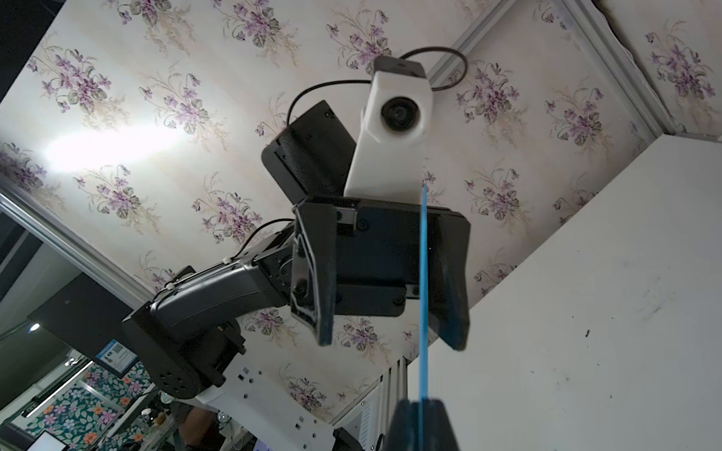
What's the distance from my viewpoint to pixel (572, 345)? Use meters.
0.480
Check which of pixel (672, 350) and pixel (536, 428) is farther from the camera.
pixel (536, 428)
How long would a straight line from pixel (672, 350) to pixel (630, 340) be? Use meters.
0.052
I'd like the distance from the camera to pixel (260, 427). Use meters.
0.496
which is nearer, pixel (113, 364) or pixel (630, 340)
pixel (630, 340)
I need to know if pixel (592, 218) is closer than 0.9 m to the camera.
Yes
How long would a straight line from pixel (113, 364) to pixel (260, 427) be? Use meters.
0.648
